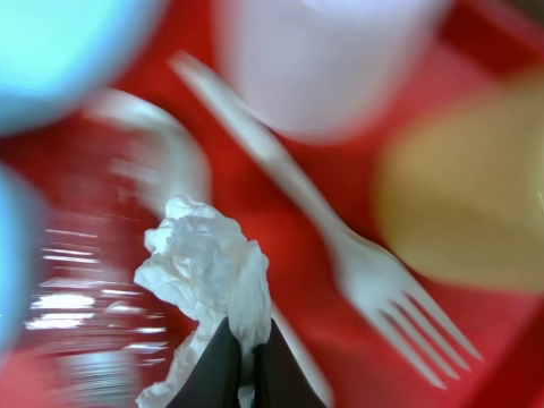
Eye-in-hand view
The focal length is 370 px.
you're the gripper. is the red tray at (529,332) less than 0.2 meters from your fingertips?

Yes

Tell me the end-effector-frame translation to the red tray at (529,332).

0.117 meters right / 0.043 meters down / 0.043 meters forward

